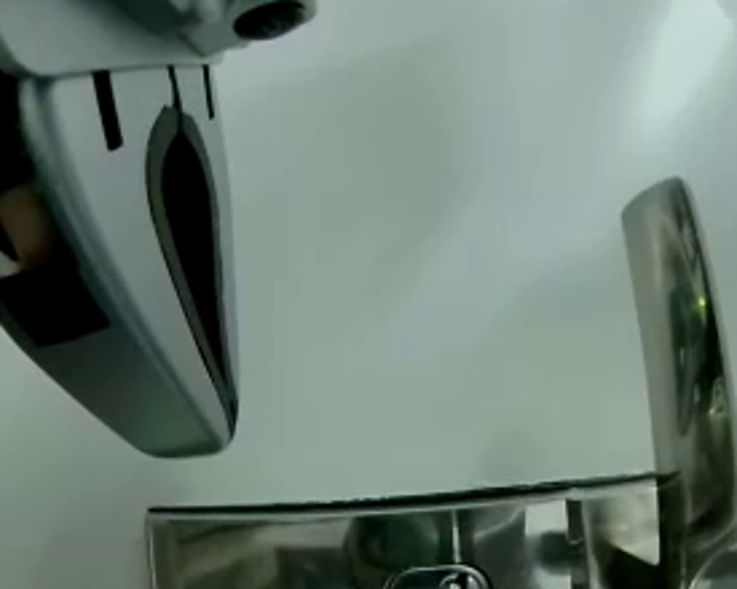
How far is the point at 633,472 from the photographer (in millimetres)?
129

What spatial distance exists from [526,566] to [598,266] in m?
0.13

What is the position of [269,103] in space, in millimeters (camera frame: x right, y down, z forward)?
(-60, -112, 243)

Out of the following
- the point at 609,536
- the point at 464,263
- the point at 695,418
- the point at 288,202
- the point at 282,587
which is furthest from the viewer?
the point at 288,202

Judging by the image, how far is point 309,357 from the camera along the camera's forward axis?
0.582ft

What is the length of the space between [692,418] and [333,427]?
132 millimetres

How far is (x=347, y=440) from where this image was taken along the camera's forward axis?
160mm

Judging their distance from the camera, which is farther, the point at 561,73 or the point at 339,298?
the point at 561,73

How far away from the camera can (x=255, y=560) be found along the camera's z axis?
142mm

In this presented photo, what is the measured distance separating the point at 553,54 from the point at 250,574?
313 millimetres

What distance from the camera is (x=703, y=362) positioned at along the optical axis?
8.1 cm

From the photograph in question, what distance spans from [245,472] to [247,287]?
3.29 inches

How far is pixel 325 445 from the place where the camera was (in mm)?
161

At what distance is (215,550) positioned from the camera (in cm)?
14.7

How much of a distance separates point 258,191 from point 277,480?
0.14 m

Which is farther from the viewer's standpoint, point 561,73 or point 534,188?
point 561,73

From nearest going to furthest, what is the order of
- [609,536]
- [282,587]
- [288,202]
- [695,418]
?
[695,418], [609,536], [282,587], [288,202]

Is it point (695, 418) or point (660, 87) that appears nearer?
point (695, 418)

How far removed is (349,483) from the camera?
15.3cm

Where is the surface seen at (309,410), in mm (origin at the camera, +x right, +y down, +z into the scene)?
(-26, 48, 168)

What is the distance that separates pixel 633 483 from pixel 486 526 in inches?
2.54

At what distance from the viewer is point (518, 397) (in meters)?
0.15

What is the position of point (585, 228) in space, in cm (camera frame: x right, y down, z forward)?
(9.9, -3.5, 17.4)
